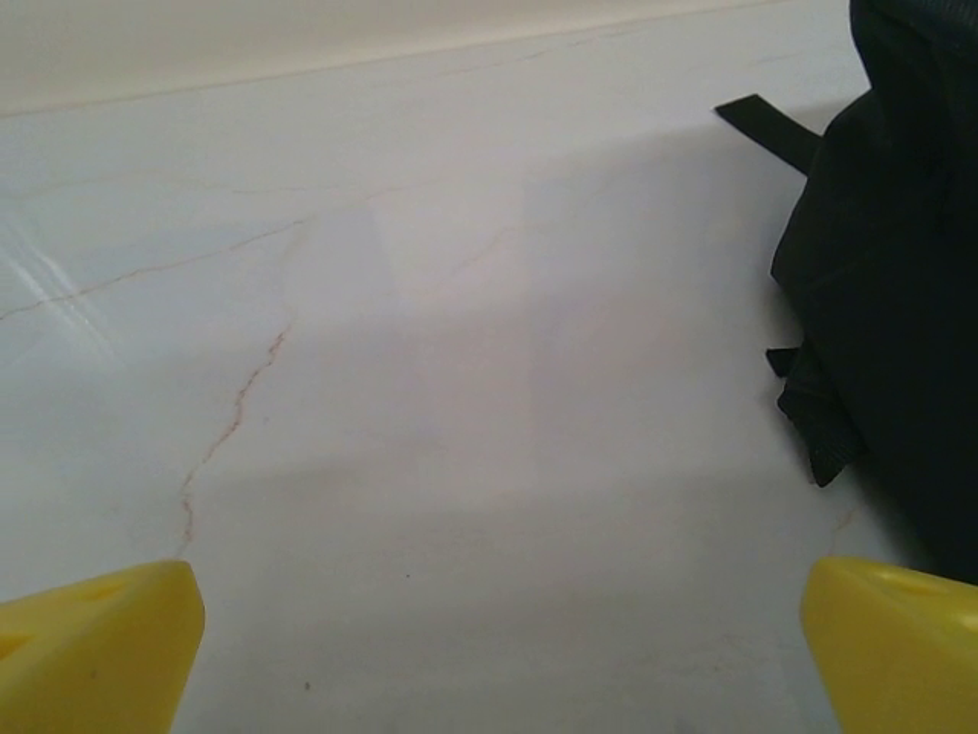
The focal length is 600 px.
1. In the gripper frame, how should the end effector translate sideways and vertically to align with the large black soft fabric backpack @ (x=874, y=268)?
Right: 9.6 cm and up: 2.9 cm.
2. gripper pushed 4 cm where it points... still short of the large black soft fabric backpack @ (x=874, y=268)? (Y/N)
Y.
